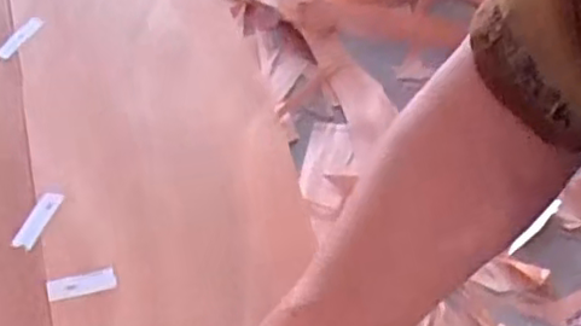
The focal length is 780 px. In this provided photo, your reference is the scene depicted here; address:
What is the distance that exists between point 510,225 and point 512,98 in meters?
0.057

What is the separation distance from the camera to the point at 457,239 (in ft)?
1.093

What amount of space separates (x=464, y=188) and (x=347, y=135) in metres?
1.256

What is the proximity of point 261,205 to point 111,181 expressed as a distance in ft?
0.331

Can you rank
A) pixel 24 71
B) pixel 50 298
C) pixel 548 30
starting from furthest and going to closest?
pixel 24 71
pixel 50 298
pixel 548 30

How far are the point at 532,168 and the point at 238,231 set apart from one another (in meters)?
0.222

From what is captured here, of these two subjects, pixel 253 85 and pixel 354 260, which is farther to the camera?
pixel 253 85

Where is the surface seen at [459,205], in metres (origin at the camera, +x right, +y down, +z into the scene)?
(0.072, 0.018, 0.334)

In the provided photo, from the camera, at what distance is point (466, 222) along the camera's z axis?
0.334 metres

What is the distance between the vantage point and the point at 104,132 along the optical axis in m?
0.542

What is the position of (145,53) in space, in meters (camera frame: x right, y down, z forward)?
(-0.110, -0.083, 0.594)

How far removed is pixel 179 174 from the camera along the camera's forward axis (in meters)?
0.532

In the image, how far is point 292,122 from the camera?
1.610 meters

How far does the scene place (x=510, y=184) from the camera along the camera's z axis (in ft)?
1.116

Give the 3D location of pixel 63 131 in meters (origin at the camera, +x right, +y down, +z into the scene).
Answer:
(-0.155, -0.022, 0.534)

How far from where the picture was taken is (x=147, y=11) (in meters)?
0.626

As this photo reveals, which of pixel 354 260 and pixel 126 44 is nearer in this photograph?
pixel 354 260

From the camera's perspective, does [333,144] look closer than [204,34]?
No

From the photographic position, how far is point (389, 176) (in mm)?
337

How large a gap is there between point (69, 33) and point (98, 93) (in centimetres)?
7.4

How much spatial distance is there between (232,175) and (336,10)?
1313mm

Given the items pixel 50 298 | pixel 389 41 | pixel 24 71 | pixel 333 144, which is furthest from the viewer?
pixel 389 41

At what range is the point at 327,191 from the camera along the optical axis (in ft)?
5.006
